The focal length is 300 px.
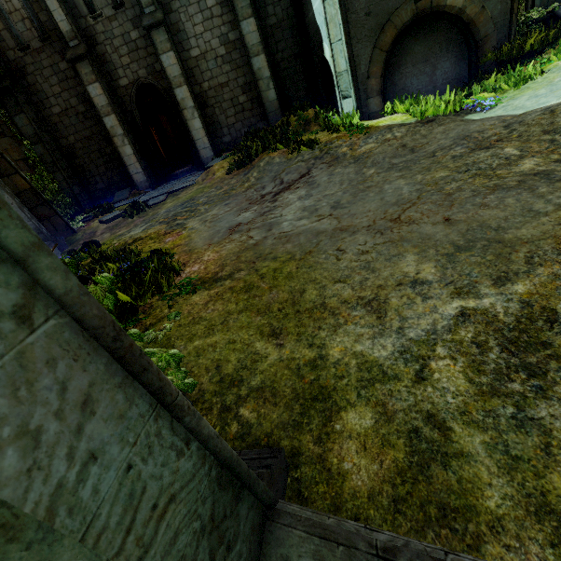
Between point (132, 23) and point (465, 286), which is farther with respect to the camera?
point (132, 23)

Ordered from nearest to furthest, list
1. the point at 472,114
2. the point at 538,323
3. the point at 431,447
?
the point at 431,447 < the point at 538,323 < the point at 472,114

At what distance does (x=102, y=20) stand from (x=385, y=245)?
48.3ft

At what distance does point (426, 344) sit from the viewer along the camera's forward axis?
7.49 ft

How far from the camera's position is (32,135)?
12359mm

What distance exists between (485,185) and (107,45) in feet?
48.1

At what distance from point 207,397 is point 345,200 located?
3.73 metres

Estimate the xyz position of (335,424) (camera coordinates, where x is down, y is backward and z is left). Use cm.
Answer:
(97, -200, -37)

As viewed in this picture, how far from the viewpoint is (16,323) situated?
57 centimetres

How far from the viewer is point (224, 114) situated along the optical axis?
12.9 metres

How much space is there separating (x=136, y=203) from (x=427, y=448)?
474 inches

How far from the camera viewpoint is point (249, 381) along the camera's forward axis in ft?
8.22

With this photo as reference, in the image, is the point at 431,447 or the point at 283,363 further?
the point at 283,363

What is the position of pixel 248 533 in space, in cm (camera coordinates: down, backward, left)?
(104, -122, 13)

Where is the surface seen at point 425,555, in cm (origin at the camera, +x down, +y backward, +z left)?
(105, -113, -55)

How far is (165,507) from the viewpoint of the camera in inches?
33.2

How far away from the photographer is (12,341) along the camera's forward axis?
0.56 metres

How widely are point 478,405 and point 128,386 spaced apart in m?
1.97

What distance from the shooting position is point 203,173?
1177cm

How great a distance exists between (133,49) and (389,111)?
34.8ft

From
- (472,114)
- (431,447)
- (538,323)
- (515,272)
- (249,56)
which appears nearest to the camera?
(431,447)

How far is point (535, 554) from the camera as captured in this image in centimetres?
126

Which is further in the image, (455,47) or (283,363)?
(455,47)
